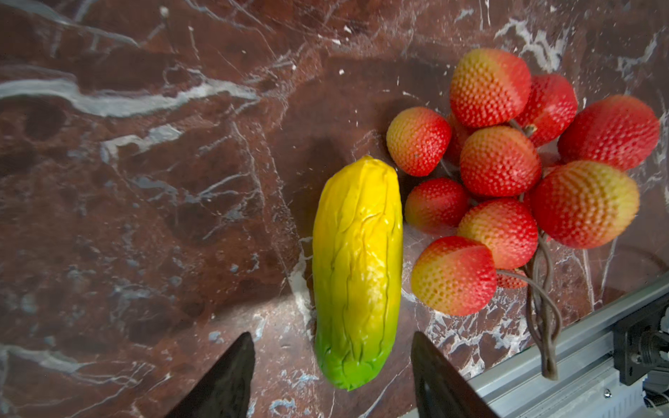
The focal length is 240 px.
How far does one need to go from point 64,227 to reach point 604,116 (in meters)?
0.27

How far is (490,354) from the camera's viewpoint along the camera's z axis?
0.21 metres

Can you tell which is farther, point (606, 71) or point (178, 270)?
point (606, 71)

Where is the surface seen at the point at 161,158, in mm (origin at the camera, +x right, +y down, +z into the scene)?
(-91, -25, 125)

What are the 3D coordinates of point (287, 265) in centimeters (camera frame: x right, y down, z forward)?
(-3.0, 3.3, 15.0)

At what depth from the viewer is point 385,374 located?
0.586 ft

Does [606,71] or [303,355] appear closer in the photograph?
[303,355]

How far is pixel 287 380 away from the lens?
153mm

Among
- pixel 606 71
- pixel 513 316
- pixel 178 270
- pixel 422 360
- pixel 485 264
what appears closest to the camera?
pixel 422 360

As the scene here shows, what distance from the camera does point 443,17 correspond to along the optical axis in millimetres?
180

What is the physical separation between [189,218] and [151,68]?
7.5 cm

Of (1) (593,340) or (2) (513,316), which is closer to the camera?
(2) (513,316)

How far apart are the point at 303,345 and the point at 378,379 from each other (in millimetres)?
66

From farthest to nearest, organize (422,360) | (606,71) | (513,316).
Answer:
1. (606,71)
2. (513,316)
3. (422,360)

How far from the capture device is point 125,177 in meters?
0.12

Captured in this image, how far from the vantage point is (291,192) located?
0.15 metres

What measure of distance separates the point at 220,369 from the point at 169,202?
3.57 inches

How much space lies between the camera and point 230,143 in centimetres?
13.6

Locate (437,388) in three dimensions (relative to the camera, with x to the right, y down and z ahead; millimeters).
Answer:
(30, 50, 70)

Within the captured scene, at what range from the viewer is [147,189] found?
124 mm

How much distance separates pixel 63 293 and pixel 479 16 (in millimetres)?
315

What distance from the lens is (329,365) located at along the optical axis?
0.13 metres

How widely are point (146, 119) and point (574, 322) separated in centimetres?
40.7
